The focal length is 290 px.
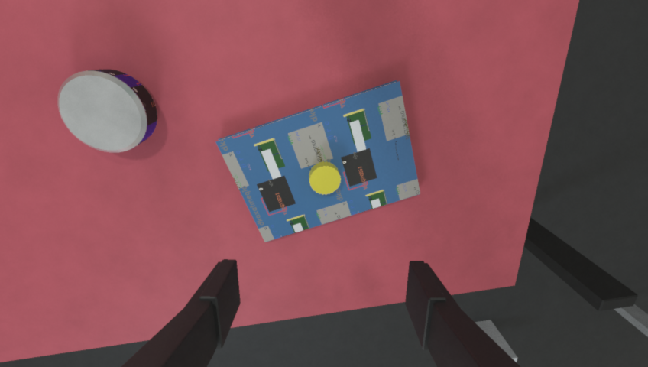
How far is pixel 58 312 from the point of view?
0.449 m

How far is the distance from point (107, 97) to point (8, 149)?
0.540 feet

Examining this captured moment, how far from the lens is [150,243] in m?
0.412

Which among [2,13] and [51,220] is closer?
[2,13]

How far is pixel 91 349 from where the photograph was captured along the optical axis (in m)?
1.699

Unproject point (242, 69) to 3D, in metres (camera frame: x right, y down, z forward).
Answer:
(-0.091, -0.128, 0.328)

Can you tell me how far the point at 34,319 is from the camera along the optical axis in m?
0.450

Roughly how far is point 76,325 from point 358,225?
1.548 ft

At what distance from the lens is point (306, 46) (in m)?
0.324

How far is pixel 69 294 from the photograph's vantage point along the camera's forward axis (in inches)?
17.21

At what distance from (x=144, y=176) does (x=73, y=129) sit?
0.087 meters

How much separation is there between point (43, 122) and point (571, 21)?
2.023 ft

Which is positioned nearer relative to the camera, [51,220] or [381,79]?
[381,79]

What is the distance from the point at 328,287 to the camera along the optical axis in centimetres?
47.4

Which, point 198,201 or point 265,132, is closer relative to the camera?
point 265,132

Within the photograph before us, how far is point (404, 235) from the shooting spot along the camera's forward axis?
444 mm

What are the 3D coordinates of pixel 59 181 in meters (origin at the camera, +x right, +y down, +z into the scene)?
(-0.329, -0.002, 0.364)
